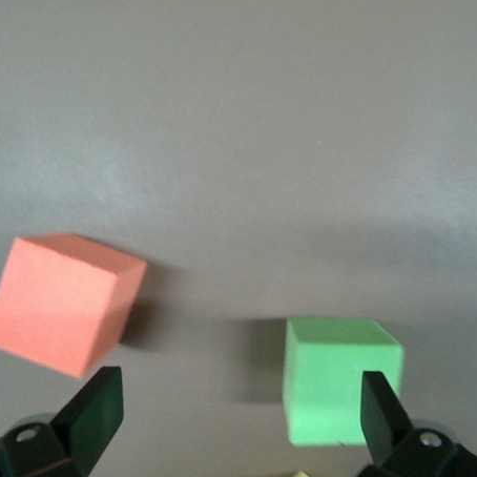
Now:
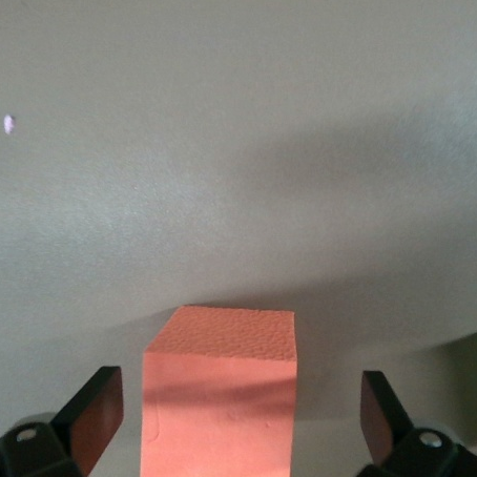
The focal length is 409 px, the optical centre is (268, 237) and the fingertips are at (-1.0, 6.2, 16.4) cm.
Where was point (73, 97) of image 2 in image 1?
[37, 60]
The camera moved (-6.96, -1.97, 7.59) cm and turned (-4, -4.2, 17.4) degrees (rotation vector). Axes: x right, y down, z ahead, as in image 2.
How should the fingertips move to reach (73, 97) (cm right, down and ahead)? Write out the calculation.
Match in image 1: (37, 60)
Lens distortion: small
Without the rotation = (37, 60) rotated by (4, 4.2, -17.4) degrees = (24, 106)
Parallax in x = 24 - 73 = -49 px
Pixels from centre = 24 - 268 = -244 px
Depth = (focal length * move right - pixels from centre * move ahead) / parallax = (409 * (-6.96) - (-244) * 7.59) / (-49) = (-2846.64 - (-1851.96)) / (-49) = -994.68 / (-49) = 20.3 cm
Right of the camera = (x - centre x) * depth / focal length = (73 - 268) * 20.3 / 409 = -9.7 cm
Down from the camera = (y - centre y) * depth / focal length = (97 - 237) * 20.3 / 409 = -6.9 cm
Offset = (right, down, depth) - fingertips = (-9.7, -6.9, 20.3) - (-1.0, 6.2, 16.4) = (-8.7, -13.1, 3.9) cm
Between the fingers? no
